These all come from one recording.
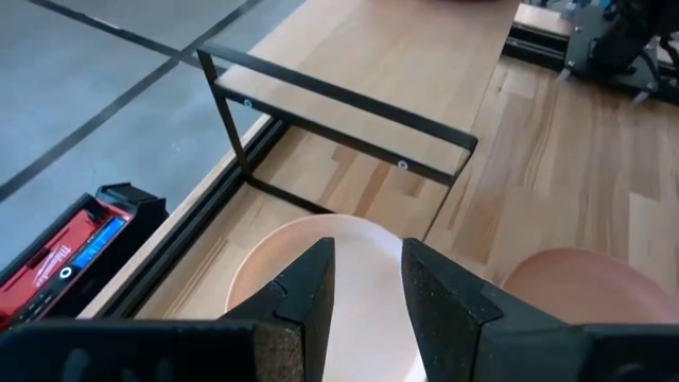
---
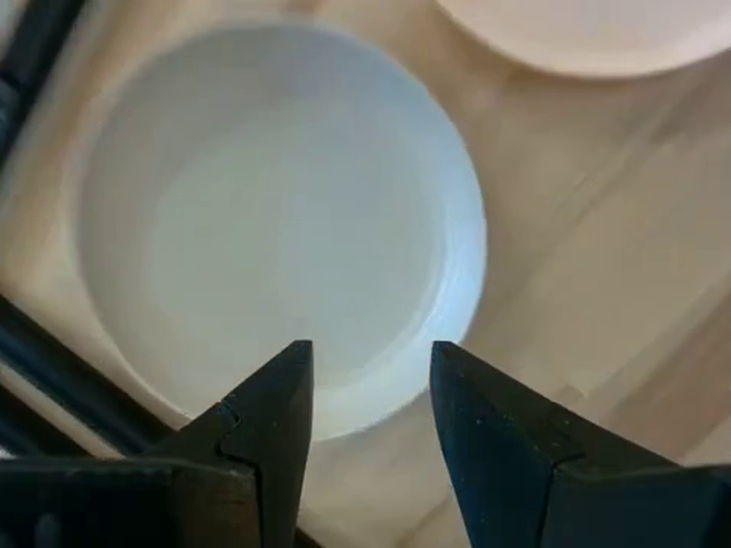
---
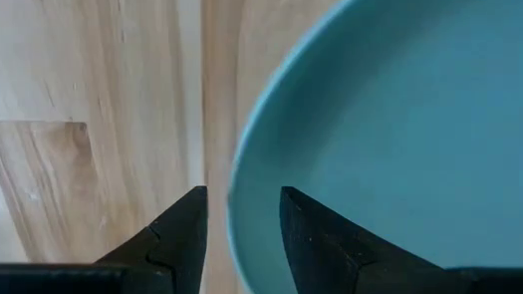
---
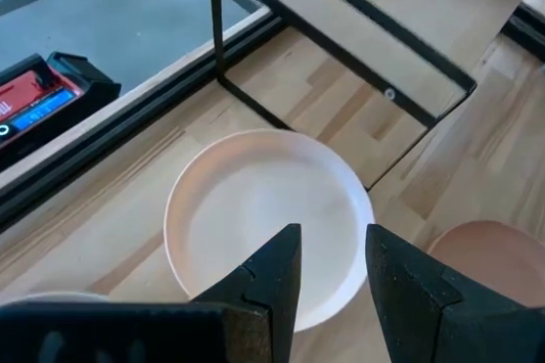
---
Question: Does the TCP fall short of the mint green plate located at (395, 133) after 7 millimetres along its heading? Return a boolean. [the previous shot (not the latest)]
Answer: true

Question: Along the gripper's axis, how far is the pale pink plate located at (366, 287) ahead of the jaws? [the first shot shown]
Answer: 185 millimetres

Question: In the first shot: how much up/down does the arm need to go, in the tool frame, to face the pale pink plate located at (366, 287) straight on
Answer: down 142 millimetres

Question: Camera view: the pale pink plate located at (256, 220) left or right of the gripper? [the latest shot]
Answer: left

